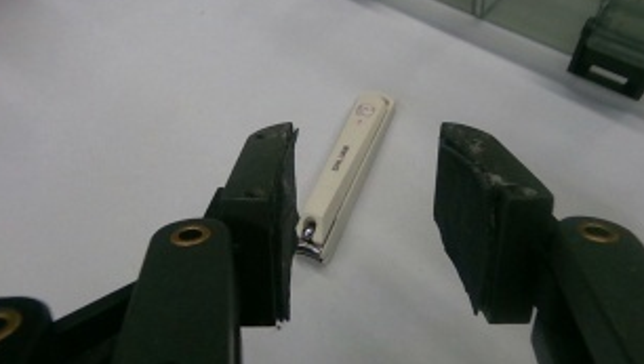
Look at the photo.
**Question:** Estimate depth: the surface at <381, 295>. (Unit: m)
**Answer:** Approx. 0.149 metres

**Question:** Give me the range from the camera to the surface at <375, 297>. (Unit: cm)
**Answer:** Approx. 15.0 centimetres

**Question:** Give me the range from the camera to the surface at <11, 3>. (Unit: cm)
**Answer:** Approx. 28.1 centimetres

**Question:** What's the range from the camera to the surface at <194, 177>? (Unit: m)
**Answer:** Approx. 0.189 metres

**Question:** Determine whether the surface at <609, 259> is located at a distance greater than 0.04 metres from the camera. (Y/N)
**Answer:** Y

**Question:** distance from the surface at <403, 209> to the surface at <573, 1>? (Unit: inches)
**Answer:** Approx. 3.7 inches

